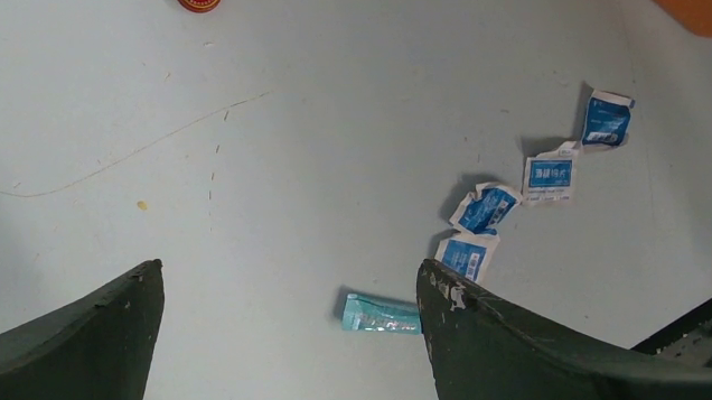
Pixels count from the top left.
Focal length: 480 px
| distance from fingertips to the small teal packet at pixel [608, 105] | 32.9 cm |
